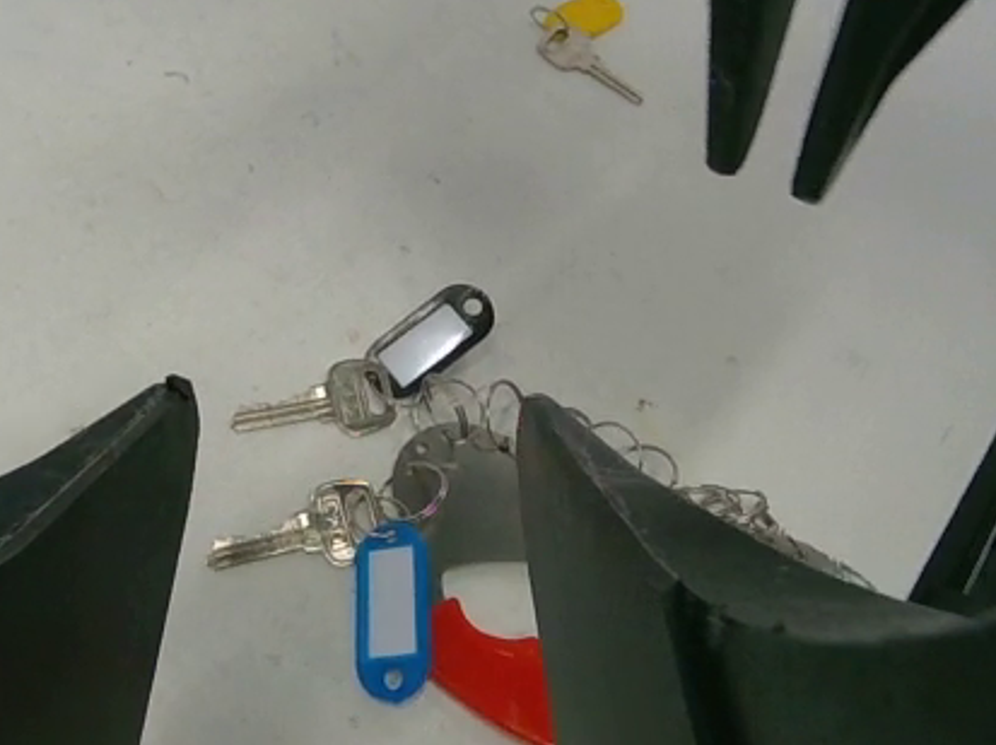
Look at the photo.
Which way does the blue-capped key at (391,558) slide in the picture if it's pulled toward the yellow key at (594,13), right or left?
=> Right
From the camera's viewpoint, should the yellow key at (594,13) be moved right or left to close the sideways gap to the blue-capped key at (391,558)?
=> Left
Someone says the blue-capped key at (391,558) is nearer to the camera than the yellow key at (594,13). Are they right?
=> Yes
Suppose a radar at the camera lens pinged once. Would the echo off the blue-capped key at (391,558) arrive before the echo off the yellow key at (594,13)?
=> Yes
